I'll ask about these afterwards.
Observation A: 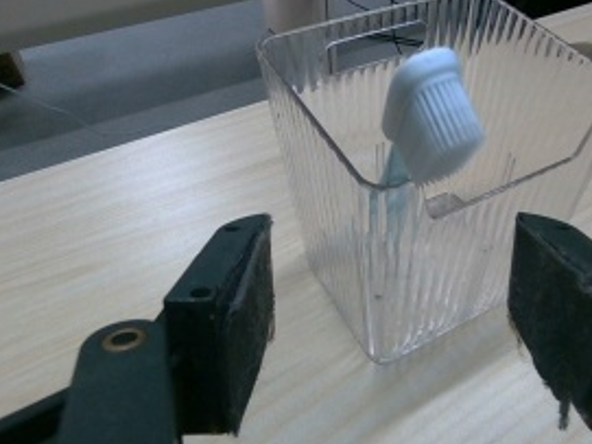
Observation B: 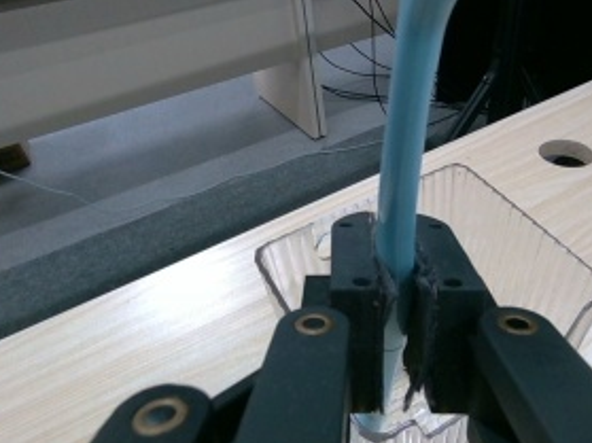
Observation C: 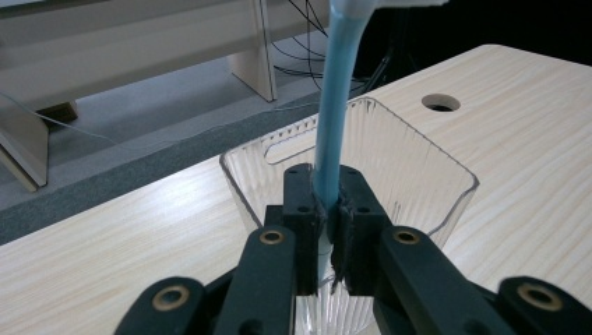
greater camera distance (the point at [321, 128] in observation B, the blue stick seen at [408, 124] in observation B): the point at [321, 128] in observation B
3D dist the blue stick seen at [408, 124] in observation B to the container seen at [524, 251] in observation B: 14.4 cm
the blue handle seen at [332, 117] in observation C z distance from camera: 7.7 cm
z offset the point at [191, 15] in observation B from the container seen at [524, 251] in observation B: 120.1 cm
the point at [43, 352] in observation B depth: 31.8 cm
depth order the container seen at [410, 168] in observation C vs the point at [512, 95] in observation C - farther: the point at [512, 95] in observation C
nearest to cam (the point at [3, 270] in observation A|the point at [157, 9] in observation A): the point at [3, 270] in observation A
